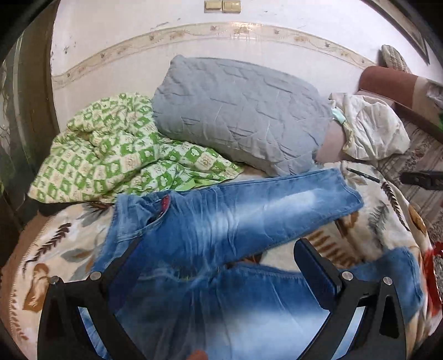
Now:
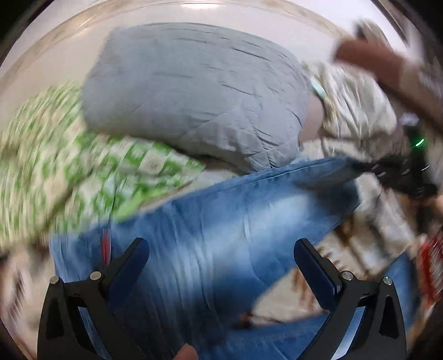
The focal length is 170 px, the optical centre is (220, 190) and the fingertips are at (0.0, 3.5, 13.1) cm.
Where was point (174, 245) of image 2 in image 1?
[214, 210]
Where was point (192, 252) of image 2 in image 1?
[225, 215]
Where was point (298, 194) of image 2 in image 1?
[308, 192]
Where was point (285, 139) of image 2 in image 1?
[301, 153]
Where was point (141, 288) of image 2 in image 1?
[184, 233]
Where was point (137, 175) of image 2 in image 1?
[192, 169]
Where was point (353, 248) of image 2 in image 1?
[351, 238]
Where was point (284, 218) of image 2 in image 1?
[294, 205]
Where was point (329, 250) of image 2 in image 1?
[328, 234]
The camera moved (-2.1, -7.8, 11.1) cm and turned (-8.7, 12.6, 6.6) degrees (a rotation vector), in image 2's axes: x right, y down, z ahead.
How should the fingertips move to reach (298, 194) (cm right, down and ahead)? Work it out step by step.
Same point in image 1: (308, 192)
Lens distortion: too large to triangulate
Estimated depth ~ 27.2 cm
Right of the camera ~ 13.3 cm
Down from the camera ~ 0.7 cm
Offset = (right, down, depth) - fingertips = (13.3, 0.7, 27.2) - (0.0, 3.5, 13.1) = (13.3, -2.8, 14.1) cm
Between the fingers? no
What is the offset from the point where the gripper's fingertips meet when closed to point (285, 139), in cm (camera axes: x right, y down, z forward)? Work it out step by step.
Same point in image 1: (301, 153)
Lens distortion: too large to triangulate
Estimated depth ~ 30.5 cm
Right of the camera ~ 12.6 cm
Down from the camera ~ -10.0 cm
Offset = (right, down, depth) - fingertips = (12.6, -10.0, 30.5) - (0.0, 3.5, 13.1) = (12.6, -13.5, 17.4) cm
Between the fingers? no
